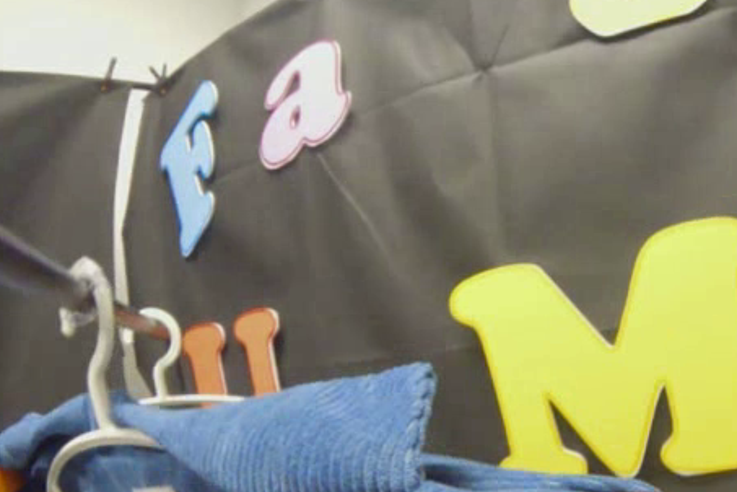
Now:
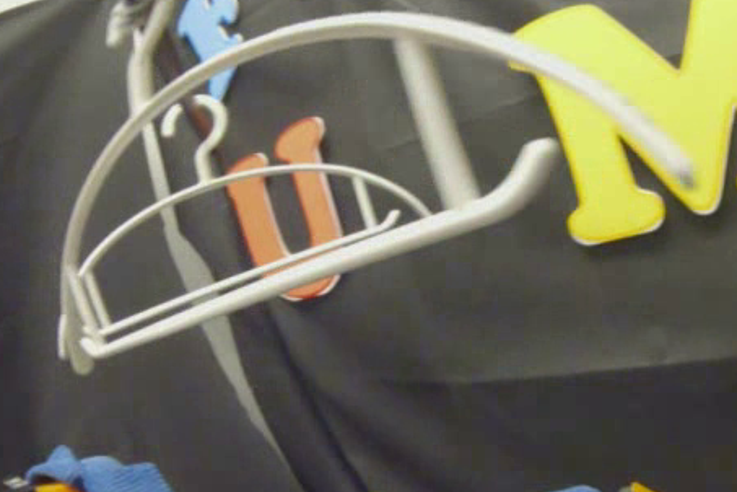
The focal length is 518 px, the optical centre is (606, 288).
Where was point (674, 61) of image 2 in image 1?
[608, 335]
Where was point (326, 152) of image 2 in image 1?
[278, 349]
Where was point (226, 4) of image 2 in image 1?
[205, 152]
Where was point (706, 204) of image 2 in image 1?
[627, 469]
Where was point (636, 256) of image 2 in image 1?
out of view
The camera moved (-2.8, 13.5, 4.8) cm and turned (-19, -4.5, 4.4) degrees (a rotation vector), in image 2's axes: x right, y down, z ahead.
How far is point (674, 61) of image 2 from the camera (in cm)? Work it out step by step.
Same point in image 1: (608, 335)
Lens distortion: too large to triangulate
Estimated depth ≈ 49.6 cm
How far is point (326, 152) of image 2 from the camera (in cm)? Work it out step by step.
Same point in image 1: (278, 349)
Lens distortion: too large to triangulate
Estimated depth ≈ 67.0 cm
